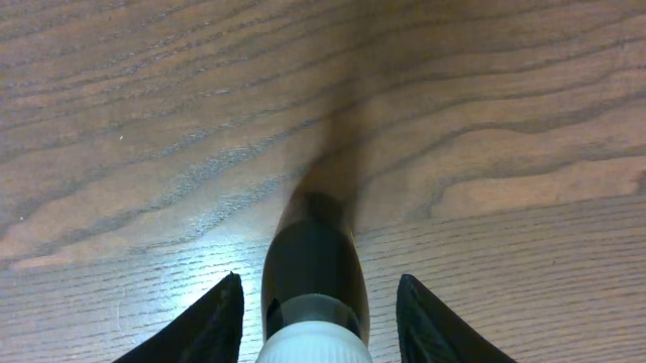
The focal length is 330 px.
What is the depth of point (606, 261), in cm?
16.9
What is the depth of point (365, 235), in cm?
16.7
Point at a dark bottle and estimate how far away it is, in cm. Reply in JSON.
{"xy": [313, 276], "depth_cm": 9.2}
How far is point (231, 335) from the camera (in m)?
0.084
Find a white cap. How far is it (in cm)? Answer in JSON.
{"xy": [313, 342], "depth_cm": 7.0}
